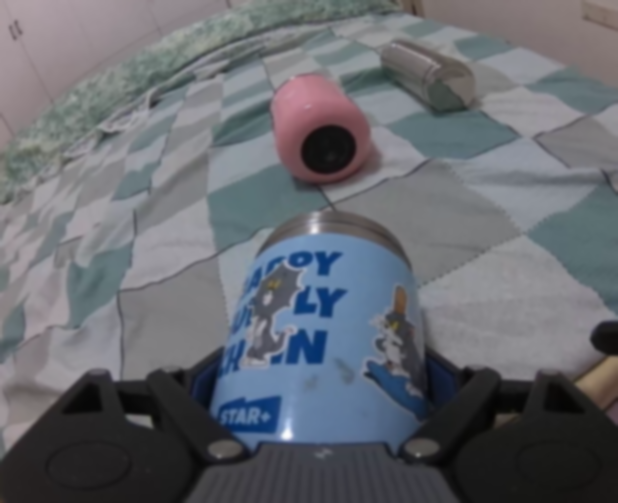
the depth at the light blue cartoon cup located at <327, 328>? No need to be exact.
about 10 centimeters
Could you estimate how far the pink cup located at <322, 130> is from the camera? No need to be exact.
about 25 centimeters
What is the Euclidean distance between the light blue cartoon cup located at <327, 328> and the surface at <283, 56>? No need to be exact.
about 77 centimeters
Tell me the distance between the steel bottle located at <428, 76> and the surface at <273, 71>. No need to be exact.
about 42 centimeters
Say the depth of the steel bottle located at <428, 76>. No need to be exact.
about 30 centimeters
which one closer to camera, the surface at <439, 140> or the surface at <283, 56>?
the surface at <439, 140>
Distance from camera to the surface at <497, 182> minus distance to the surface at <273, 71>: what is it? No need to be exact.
about -40 centimeters
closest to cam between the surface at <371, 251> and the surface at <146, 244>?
the surface at <371, 251>
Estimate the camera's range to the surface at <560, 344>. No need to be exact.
about 13 centimeters
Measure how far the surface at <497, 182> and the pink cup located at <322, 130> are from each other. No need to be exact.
about 14 centimeters
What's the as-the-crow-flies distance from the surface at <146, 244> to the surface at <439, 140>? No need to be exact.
about 30 centimeters
